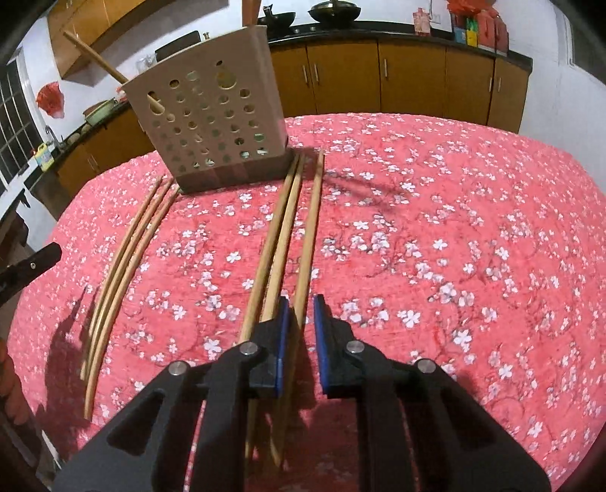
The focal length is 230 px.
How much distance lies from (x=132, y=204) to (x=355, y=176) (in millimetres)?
282

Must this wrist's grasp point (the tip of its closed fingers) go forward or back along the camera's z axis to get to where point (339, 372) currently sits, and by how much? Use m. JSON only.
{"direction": "back", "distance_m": 0.059}

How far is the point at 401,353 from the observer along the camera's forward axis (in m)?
0.104

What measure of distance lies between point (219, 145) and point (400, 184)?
0.164 m

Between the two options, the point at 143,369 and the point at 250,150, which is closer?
the point at 143,369

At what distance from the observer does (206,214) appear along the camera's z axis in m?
0.200

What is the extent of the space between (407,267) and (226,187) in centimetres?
18.2

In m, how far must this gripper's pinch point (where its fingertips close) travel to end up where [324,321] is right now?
0.033

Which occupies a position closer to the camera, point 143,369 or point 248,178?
point 143,369

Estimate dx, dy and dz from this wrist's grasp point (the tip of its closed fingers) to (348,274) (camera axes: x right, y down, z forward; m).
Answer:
(0.027, -0.020, 0.010)

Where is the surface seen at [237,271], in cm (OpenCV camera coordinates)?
(-4.4, 1.7, 15.3)

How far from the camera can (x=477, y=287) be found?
115 millimetres

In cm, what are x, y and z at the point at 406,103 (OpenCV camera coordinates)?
(61.1, -83.4, 106.4)

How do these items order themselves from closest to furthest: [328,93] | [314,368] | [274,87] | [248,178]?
[314,368], [274,87], [248,178], [328,93]

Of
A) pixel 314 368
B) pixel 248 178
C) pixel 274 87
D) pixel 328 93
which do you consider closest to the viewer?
pixel 314 368

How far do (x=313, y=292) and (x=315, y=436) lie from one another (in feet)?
0.272

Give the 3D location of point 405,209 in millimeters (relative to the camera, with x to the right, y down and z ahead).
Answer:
(80, -29, 165)

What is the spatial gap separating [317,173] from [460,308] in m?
0.163

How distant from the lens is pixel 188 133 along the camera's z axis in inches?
6.82

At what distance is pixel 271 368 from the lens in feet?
0.237

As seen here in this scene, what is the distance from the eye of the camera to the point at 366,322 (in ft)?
0.389

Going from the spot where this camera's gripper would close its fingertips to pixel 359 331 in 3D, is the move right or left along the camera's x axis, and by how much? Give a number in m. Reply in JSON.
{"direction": "right", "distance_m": 0.030}

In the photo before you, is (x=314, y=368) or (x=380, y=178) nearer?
(x=314, y=368)

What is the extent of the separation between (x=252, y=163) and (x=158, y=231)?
0.115 meters

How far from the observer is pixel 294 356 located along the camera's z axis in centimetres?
11.3

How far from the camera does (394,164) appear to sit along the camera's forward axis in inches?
8.04

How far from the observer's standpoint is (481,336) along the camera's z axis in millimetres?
96
